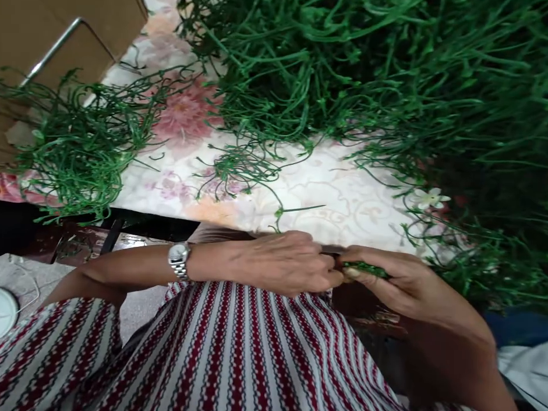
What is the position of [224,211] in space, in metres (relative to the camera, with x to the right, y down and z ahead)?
(-0.065, 0.011, 0.237)

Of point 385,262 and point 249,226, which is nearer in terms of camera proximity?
point 385,262

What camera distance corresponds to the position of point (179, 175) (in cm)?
23.2

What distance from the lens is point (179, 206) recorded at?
22.8cm

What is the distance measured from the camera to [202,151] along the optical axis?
0.793 ft

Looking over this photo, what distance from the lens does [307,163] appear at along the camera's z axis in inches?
10.39

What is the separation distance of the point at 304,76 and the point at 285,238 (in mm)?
187

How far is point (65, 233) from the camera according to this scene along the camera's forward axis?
0.429 meters

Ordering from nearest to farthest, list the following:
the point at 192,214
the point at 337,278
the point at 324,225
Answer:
the point at 337,278 → the point at 192,214 → the point at 324,225

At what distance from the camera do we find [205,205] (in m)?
0.233

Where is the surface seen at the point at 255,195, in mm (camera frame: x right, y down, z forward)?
(-26, -17, 245)

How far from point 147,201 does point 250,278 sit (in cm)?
18.4

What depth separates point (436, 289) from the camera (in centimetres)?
19.5

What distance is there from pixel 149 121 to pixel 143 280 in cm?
26.2

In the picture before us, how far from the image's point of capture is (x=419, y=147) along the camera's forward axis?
27.3cm

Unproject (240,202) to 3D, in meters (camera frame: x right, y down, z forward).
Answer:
(-0.045, -0.005, 0.241)

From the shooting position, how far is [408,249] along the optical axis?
270 millimetres

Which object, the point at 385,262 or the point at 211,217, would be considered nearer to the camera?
the point at 385,262

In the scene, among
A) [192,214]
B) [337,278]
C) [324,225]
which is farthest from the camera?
[324,225]

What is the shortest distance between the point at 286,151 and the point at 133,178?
22.0 cm

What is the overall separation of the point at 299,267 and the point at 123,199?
24.6cm

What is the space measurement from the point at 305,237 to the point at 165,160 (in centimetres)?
22.3
